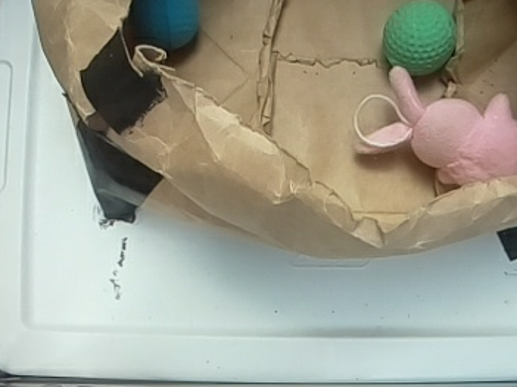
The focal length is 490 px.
For a vector drawn from the smaller teal-blue ball at 167,8 to the pink plush toy in image coordinates, does its horizontal component point left or right? Format: JSON
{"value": "right"}
Which side of the photo, top or bottom, should a crop start from so that the pink plush toy disappears before the green ball at 421,36? Format: JSON
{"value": "bottom"}
To keep a tool well away from the pink plush toy, on which side of the white plastic lid should it wait, right or left in the image? Format: JSON
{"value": "left"}
If the gripper were directly over the white plastic lid but should be over the green ball at 421,36, which way should it shift to correct the error, left or right? Format: JSON
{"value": "right"}
Would you need to add to the green ball at 421,36's x-coordinate to reach the centre's x? Format: JSON
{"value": "no"}
